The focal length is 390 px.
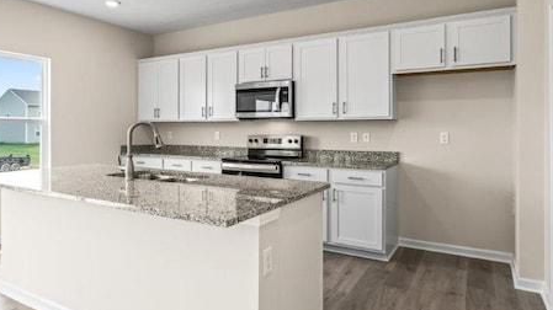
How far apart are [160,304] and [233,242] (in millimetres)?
597

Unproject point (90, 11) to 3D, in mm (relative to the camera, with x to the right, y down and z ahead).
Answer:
(-2232, -1720, 4453)

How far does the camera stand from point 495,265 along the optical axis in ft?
11.7

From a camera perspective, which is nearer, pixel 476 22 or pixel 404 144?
pixel 476 22

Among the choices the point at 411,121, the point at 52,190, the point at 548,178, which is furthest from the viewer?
the point at 411,121

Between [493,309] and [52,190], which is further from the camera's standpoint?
[493,309]

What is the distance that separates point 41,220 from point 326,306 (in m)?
1.98

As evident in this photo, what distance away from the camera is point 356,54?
3.86 metres

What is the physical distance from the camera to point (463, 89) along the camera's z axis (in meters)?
3.73

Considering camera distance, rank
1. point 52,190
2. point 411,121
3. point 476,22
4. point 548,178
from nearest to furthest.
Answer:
point 52,190 → point 548,178 → point 476,22 → point 411,121

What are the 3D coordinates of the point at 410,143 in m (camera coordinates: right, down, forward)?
(1.35, -0.12, 3.99)

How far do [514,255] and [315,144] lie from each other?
6.96 ft

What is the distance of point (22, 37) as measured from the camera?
13.2 feet

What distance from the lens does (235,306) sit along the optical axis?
1787 mm

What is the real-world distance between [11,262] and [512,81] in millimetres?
4312

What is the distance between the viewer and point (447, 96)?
12.5ft

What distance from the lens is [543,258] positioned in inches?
117

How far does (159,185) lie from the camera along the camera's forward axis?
7.16 ft

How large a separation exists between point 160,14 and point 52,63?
4.55 feet

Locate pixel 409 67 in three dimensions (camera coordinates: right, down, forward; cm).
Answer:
(123, -82, 363)

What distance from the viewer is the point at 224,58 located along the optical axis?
4665mm

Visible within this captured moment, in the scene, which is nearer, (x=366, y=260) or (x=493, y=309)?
(x=493, y=309)

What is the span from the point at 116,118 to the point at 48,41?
4.22ft
